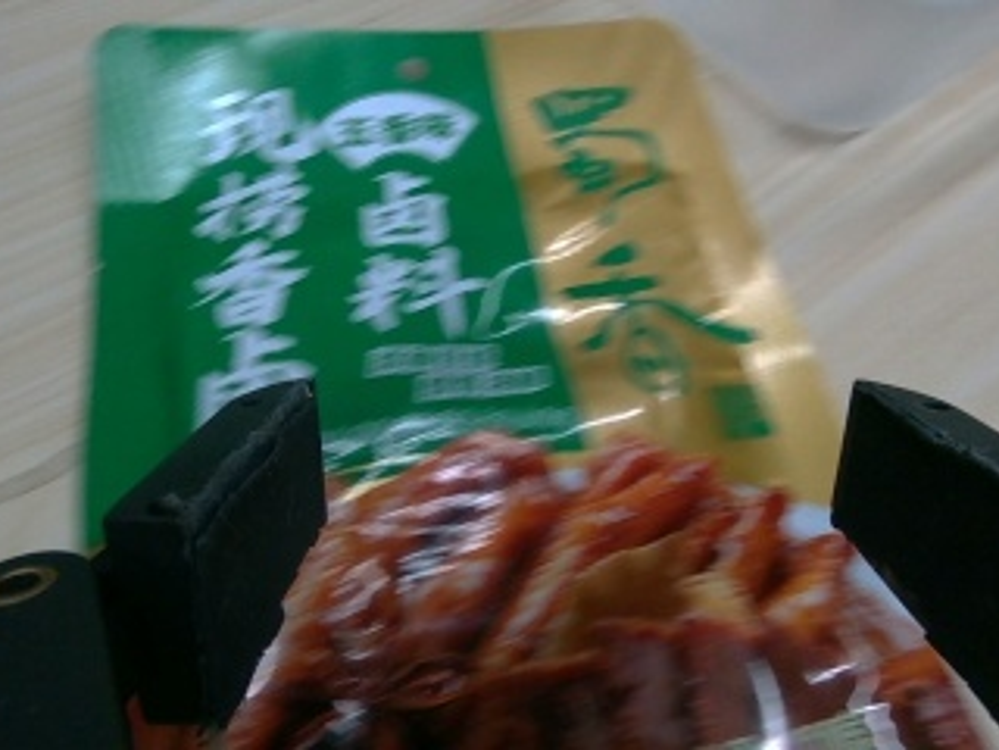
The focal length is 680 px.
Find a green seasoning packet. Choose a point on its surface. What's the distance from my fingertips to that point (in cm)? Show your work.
Where the fingertips would meet: at (579, 420), depth: about 11.4 cm
Green seasoning packet: at (426, 220), depth: about 16.9 cm
Ahead = object depth - fingertip depth = 16.9 - 11.4 = 5.5 cm
Right of the fingertips: about -3.3 cm
Down from the fingertips: about -4.6 cm
Total distance = sqrt(ahead^2 + right^2 + down^2) = sqrt(5.5^2 + (-3.3)^2 + (-4.6)^2) = 7.9 cm
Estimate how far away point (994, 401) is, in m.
0.161
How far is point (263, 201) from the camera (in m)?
0.168
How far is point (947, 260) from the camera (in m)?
0.180
